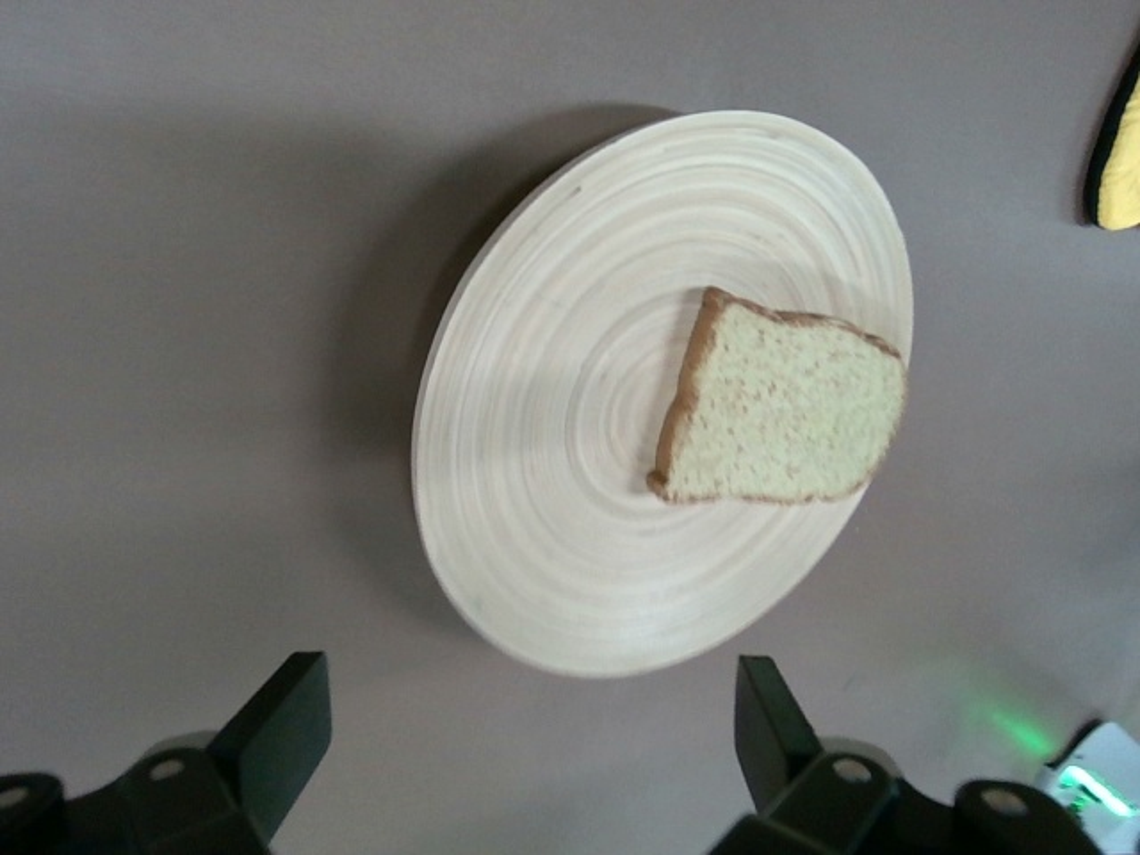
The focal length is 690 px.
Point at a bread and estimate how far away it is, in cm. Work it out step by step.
Pixel: (786, 410)
Edges: (760, 500), (810, 314)
Size in pixels = sqrt((810 - 760)**2 + (500 - 314)**2) = 193 px
Actual size ~ 11.0 cm
Depth = focal length * actual size / size in pixels = 690 * 11.0 / 193 = 39.3 cm
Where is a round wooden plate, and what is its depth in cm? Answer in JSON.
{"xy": [595, 579], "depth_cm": 39.0}
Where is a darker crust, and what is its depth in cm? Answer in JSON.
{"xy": [715, 301], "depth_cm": 35.0}
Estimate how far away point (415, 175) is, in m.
0.284
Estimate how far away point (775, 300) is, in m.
0.380
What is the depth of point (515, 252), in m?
0.274
